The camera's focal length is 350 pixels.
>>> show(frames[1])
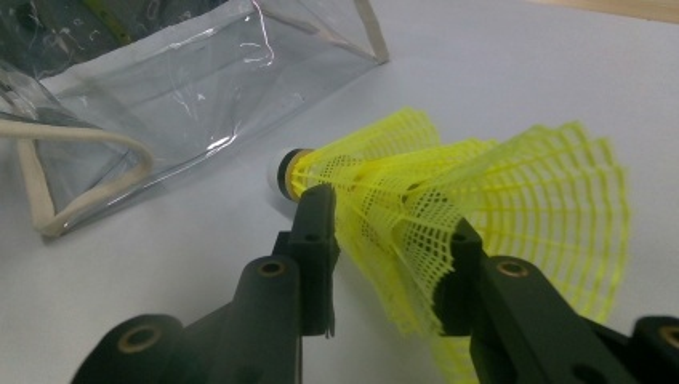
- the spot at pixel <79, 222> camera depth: 19.2 cm.
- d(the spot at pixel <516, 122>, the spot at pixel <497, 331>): 16.0 cm.
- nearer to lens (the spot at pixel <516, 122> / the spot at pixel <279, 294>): The spot at pixel <279, 294>.
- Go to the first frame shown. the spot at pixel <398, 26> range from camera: 30.1 cm.
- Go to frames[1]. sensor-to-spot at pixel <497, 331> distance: 6.4 cm.
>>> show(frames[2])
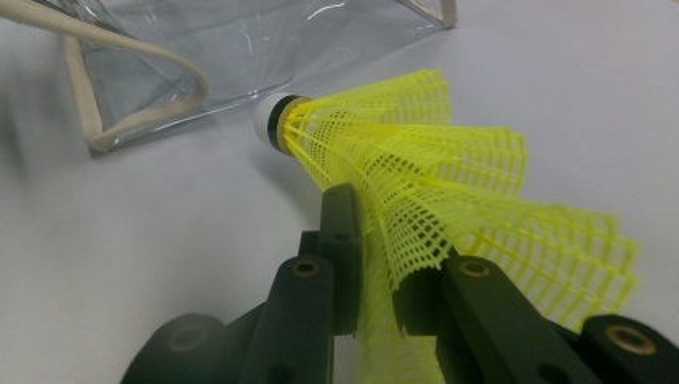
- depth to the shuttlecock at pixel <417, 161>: 10.1 cm.
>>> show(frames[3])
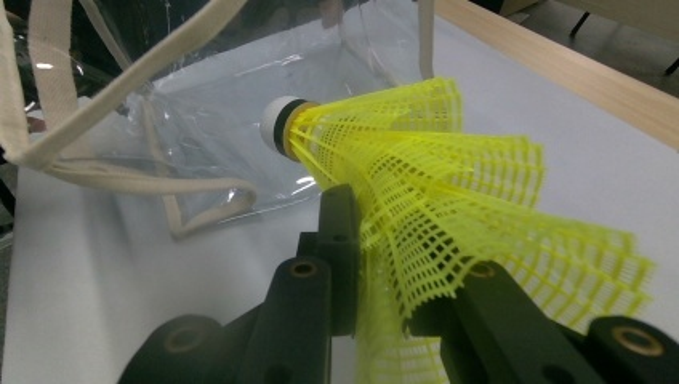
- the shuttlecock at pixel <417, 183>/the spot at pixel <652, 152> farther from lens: The spot at pixel <652, 152>.
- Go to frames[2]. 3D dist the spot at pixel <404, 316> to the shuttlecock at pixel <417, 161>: 4.5 cm.
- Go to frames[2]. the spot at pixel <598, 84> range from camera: 19.7 cm.
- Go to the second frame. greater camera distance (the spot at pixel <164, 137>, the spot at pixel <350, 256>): The spot at pixel <164, 137>.
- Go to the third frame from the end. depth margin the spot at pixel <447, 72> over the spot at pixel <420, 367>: 12.1 cm.
